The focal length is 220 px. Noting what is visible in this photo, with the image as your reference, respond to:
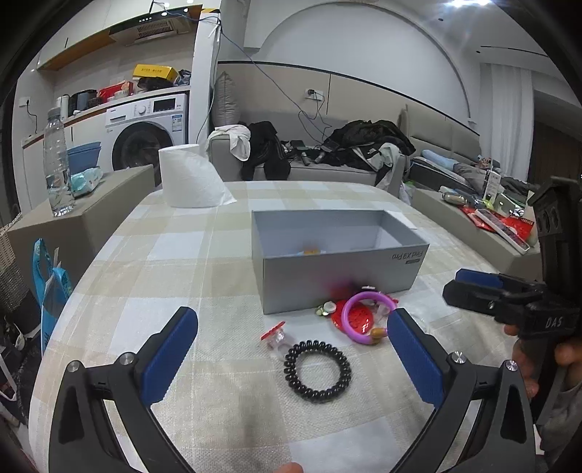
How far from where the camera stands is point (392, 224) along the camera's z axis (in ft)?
0.903

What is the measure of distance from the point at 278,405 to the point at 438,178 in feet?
7.132

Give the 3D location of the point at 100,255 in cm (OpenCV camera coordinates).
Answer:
(-28.1, 1.1, 24.4)

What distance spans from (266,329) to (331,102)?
6.928ft

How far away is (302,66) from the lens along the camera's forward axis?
1.499m

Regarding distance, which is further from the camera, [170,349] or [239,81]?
[239,81]

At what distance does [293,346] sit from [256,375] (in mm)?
40

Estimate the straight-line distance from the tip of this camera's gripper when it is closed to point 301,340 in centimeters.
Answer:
6.7

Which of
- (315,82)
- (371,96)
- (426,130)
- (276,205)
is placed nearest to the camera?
(276,205)

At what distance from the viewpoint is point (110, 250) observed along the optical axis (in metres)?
0.260

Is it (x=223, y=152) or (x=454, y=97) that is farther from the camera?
(x=454, y=97)

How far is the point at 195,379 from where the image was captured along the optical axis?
136 mm

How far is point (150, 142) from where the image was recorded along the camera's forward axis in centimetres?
110.6

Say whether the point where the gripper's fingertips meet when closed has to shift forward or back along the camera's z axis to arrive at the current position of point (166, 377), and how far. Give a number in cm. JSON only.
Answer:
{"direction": "back", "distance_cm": 6.4}

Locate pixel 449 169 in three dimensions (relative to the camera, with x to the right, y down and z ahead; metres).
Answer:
(1.532, -0.761, 1.671)

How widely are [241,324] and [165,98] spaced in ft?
4.825

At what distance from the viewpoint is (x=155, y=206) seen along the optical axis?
412mm

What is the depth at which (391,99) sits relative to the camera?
1790mm

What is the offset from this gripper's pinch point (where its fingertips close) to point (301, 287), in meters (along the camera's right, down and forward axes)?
(0.010, 0.000, 0.064)

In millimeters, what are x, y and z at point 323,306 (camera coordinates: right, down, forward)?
(31, 55, 207)

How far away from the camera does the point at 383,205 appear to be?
514 millimetres

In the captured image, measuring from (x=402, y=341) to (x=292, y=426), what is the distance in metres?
0.094

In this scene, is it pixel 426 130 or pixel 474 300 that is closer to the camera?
pixel 474 300

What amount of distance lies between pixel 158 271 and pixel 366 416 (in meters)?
0.261

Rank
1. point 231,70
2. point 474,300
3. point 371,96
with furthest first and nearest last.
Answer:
point 371,96
point 231,70
point 474,300

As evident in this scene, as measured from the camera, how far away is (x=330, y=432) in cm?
11.0

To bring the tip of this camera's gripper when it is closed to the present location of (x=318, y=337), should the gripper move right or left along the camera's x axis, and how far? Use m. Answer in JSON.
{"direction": "right", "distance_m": 0.024}
